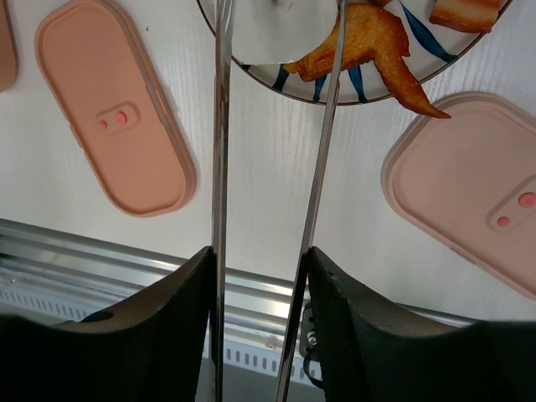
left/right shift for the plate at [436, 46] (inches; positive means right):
4
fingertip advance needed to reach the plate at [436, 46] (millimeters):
122
